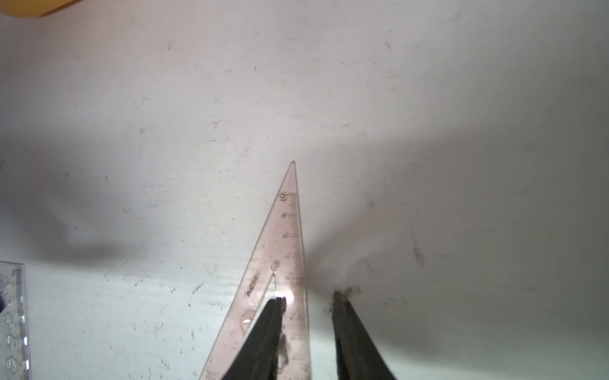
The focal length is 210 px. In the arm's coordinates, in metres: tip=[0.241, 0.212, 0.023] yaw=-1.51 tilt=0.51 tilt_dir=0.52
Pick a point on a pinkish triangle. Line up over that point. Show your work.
Pinkish triangle: pixel (283, 250)
Where the gripper would land: (313, 291)
Gap right in the picture: about -0.017 m
Gap up in the picture: about 0.019 m
Picture right, in the arm's axes = (cos(yaw), sin(yaw)) = (cos(-1.51), sin(-1.51)) = (0.061, -0.998)
Picture up, in the arm's axes = (-sin(yaw), cos(yaw)) = (0.998, 0.061)
Move = gap right * picture right + gap up * picture up = -0.017 * (0.061, -0.998) + 0.019 * (0.998, 0.061) = (0.018, 0.018) m
New position = tip + move = (0.241, 0.212) + (0.018, 0.018) = (0.259, 0.230) m
Distance to move = sqrt(0.018^2 + 0.018^2) = 0.025 m
Lined up to begin with (within 0.02 m)? 0.025 >= 0.02, so no
